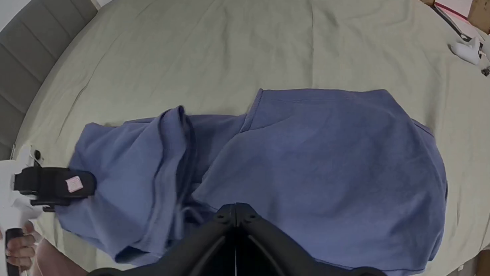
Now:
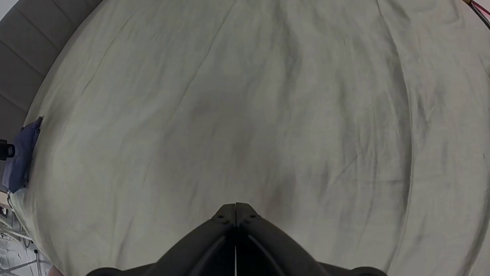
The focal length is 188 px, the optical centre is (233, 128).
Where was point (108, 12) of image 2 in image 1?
[100, 27]
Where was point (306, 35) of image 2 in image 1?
[240, 49]
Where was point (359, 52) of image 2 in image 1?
[279, 58]
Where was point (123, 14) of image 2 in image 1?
[113, 31]
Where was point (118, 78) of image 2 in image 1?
[107, 86]
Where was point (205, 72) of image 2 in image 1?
[166, 81]
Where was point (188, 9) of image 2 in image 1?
[162, 31]
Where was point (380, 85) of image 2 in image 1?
[289, 83]
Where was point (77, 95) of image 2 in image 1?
[74, 99]
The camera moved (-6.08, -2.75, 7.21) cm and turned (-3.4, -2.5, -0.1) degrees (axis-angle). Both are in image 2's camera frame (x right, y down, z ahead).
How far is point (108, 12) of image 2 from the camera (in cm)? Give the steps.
Match in image 1: (100, 27)
Lens distortion: too large to triangulate
Depth by eye ≈ 47.5 cm
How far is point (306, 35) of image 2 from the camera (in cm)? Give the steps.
Match in image 1: (240, 49)
Lens distortion: too large to triangulate
Depth by eye ≈ 18.7 cm
